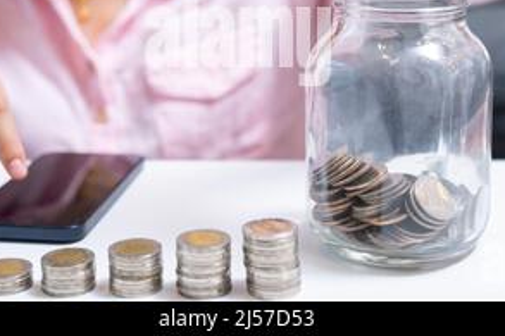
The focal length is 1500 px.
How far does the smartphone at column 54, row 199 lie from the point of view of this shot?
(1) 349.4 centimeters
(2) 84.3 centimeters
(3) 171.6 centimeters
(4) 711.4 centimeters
(2) 84.3 centimeters
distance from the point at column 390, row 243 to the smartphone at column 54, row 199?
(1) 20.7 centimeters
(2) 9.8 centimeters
(1) 20.7 centimeters
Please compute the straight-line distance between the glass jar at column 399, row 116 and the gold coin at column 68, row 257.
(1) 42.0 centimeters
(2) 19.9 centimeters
(2) 19.9 centimeters
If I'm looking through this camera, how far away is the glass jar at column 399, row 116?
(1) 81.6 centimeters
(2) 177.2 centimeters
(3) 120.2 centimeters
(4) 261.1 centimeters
(1) 81.6 centimeters
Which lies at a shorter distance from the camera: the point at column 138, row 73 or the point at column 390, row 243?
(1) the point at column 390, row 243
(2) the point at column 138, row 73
(1) the point at column 390, row 243
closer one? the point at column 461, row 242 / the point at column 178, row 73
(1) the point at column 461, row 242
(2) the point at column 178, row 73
(1) the point at column 461, row 242
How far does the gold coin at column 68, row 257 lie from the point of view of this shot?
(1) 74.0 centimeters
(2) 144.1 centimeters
(1) 74.0 centimeters
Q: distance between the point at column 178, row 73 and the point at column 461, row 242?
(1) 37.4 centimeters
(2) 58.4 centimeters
(1) 37.4 centimeters
